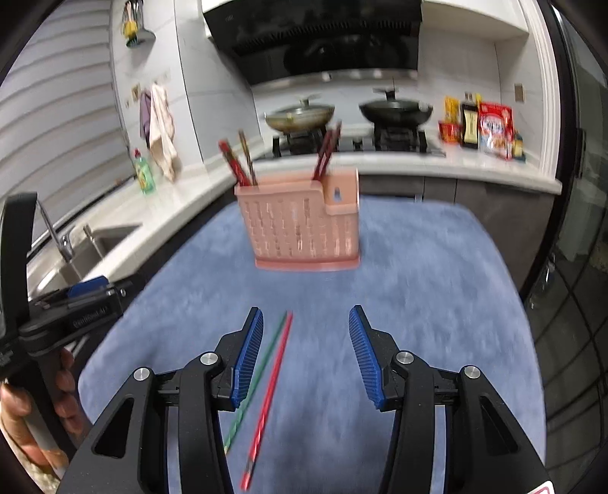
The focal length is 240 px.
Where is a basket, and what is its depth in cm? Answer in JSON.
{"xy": [303, 224], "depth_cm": 34.9}
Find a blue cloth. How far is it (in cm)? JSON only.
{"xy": [431, 282], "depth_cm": 32.9}
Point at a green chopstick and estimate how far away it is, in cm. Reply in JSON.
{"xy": [228, 438], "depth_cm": 18.4}
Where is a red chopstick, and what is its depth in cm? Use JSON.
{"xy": [254, 450], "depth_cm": 17.4}
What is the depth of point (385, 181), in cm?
71.9
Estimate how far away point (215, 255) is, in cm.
47.1
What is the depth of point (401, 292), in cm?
32.4
